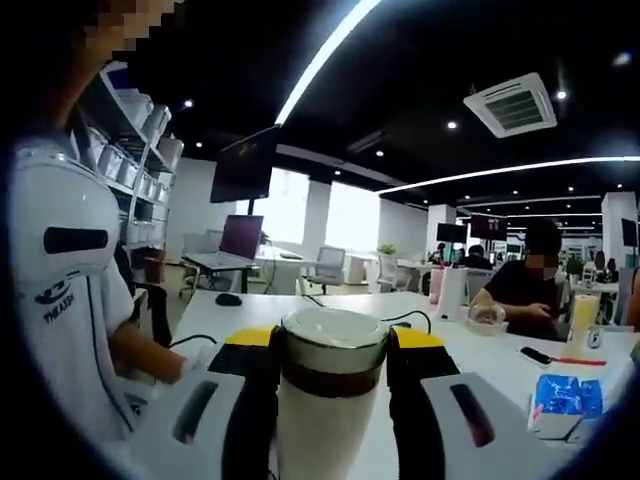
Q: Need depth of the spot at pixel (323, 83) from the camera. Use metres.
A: 2.286
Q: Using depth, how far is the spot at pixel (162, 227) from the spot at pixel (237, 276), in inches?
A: 80.1
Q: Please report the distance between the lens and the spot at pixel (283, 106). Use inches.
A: 89.6
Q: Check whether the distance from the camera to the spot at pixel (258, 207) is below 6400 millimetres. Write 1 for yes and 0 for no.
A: 1
